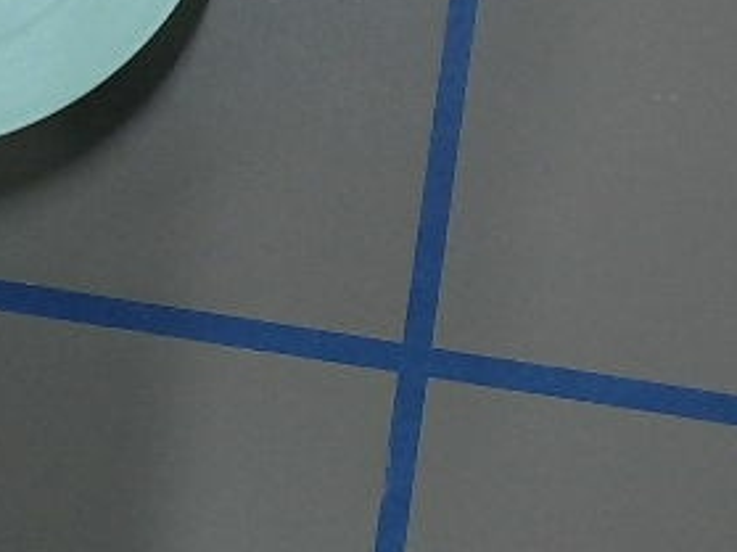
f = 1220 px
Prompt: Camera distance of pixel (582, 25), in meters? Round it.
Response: 0.44 m.

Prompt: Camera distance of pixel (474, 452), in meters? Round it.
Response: 0.42 m.

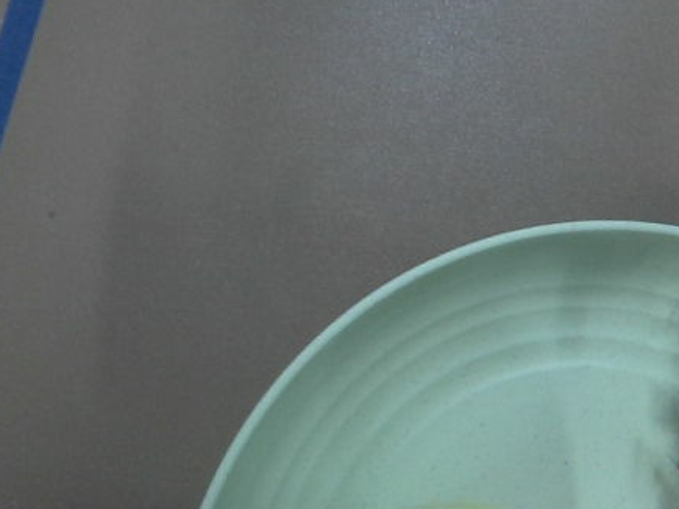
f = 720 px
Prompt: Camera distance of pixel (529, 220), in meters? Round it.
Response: 0.22 m.

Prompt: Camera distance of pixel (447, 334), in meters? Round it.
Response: 0.20 m.

